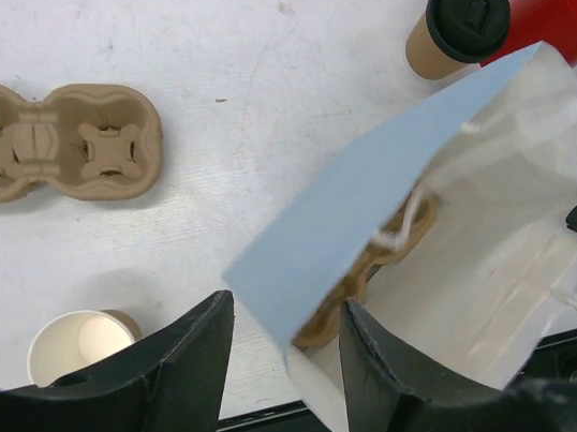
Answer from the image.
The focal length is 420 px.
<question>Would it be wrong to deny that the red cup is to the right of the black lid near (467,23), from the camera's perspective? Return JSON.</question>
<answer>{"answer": "yes"}</answer>
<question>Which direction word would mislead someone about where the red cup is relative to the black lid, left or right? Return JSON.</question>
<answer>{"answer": "left"}</answer>
